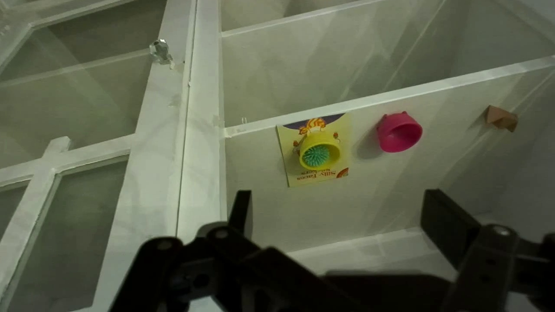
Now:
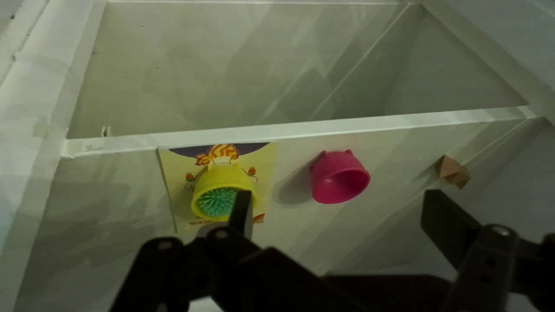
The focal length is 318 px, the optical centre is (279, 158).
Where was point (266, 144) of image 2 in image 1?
[343, 114]
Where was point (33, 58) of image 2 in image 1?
[198, 84]
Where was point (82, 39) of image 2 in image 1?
[219, 67]
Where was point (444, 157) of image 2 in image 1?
[489, 106]
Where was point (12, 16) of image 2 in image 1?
[183, 61]
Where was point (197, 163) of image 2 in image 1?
[299, 133]
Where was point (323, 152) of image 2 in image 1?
[385, 115]
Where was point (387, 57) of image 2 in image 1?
[443, 31]
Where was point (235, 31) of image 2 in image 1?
[310, 38]
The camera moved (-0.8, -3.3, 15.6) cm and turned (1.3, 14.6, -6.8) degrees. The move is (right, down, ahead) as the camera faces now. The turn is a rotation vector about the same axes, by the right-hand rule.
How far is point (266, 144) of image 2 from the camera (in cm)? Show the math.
Match in image 1: (343, 114)
Lens distortion: small
Corrected for the turn = (343, 114) rotated by (-1.3, -14.6, 6.8) degrees = (265, 125)
Shift in y = 125 − 144 = -19 px
Pixels from centre = 125 − 158 = -33 px
Depth = (focal length × move down − pixels from centre × move ahead) ÷ shift = (318 × (-3.3) − (-33) × 15.6) ÷ (-19) = (-1049.4 − (-514.8)) ÷ (-19) = -534.6 ÷ (-19) = 28.1 cm
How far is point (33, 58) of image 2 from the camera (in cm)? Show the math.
Match in image 1: (198, 84)
Lens distortion: small
Corrected for the turn = (198, 84) rotated by (-1.3, -14.6, 6.8) degrees = (115, 69)
Shift in x = 115 − 33 = 82 px
Pixels from centre = 115 − 279 = -164 px
Depth = (focal length × move right − pixels from centre × move ahead) ÷ shift = (318 × (-0.8) − (-164) × 15.6) ÷ 82 = (-254.4 − (-2558.4)) ÷ 82 = 2304 ÷ 82 = 28.1 cm
